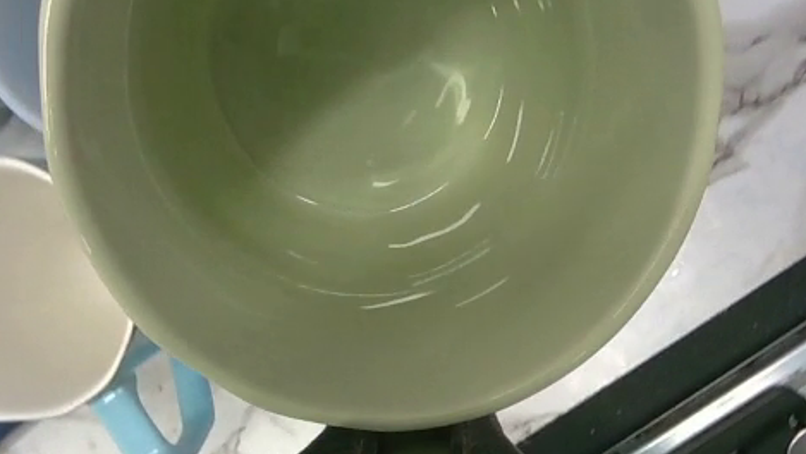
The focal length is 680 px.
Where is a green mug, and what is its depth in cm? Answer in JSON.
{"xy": [382, 140], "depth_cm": 15.7}
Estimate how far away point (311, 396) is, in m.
0.10
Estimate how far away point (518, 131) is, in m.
0.15
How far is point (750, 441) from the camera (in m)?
0.32
